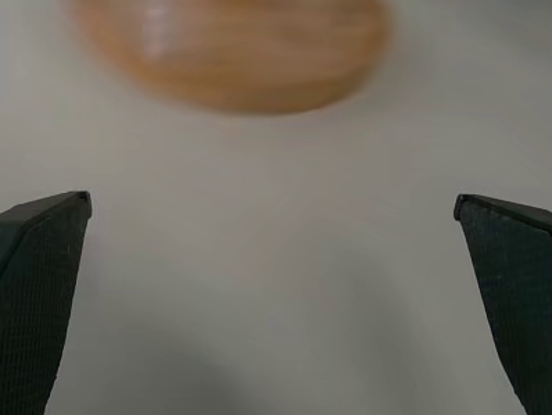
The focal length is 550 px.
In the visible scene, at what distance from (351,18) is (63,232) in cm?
15.7

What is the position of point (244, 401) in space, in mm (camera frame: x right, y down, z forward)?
(-6, 38, 111)

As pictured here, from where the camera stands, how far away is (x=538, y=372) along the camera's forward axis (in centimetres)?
8.1

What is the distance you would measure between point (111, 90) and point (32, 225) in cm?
10.7

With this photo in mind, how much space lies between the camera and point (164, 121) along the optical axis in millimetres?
168

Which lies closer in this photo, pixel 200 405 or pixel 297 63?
pixel 200 405

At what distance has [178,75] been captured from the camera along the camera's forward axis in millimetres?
178

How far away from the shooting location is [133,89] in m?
0.174

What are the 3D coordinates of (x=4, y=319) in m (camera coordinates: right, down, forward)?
(-0.033, 0.014, 0.065)

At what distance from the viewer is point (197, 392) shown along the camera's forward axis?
107 mm

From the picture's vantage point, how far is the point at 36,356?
7.4 centimetres

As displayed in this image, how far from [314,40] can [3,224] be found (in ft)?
0.479

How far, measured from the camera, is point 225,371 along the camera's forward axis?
0.368 feet

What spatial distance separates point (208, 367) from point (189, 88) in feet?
0.321

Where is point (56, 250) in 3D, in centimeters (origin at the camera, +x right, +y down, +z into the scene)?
(-3.4, 0.7, 8.3)

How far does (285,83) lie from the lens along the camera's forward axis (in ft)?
0.585

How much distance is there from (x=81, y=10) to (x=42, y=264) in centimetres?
14.4

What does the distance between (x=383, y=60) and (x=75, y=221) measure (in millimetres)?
152

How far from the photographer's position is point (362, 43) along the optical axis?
0.197m
